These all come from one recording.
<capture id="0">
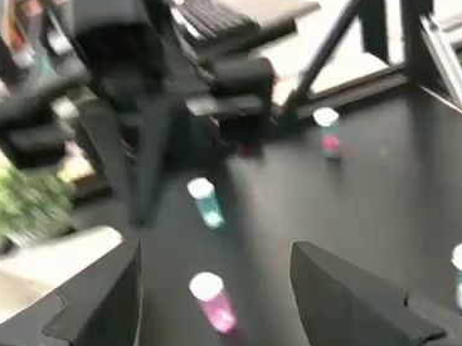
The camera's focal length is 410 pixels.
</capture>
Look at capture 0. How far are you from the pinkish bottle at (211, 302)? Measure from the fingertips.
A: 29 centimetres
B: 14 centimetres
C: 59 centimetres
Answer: A
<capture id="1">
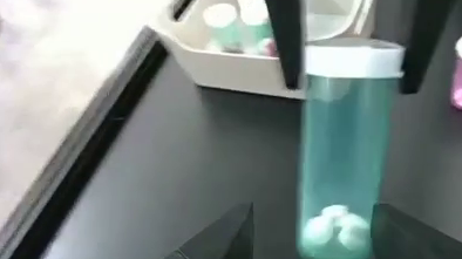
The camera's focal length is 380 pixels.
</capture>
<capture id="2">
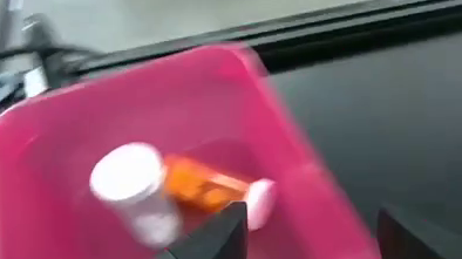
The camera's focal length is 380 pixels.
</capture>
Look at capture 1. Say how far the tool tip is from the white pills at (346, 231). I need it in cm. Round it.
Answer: 1 centimetre.
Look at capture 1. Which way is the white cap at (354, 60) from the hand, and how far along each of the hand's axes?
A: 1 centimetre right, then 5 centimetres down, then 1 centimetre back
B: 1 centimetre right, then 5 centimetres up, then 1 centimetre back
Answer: B
